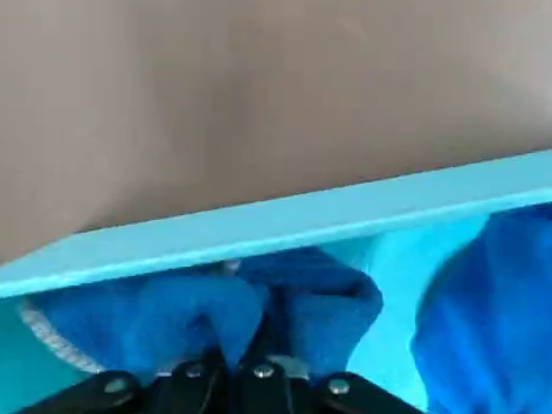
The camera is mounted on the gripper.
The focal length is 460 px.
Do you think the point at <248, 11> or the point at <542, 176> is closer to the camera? That's the point at <542, 176>.
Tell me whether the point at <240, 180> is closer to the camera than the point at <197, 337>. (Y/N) N
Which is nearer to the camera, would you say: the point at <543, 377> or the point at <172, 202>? That would be the point at <543, 377>.
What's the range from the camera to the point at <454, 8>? It's about 22 cm away.
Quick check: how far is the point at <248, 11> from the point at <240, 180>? I'd say 8 cm.
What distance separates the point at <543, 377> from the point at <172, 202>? Approximately 18 cm.
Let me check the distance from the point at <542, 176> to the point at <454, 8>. It's about 11 cm.
